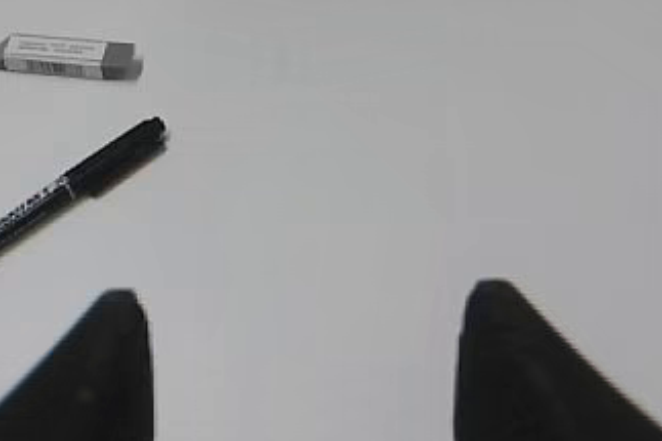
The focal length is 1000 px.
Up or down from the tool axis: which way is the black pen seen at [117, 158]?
Down.
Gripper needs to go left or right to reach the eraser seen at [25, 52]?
Left.
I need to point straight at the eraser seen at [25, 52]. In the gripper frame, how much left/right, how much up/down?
11.9 centimetres to the left, then 7.0 centimetres down.
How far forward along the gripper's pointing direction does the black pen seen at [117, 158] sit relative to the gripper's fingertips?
27.5 centimetres.
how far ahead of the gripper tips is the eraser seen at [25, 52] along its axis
32.7 centimetres.
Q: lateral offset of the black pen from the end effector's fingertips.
7.4 centimetres to the left.
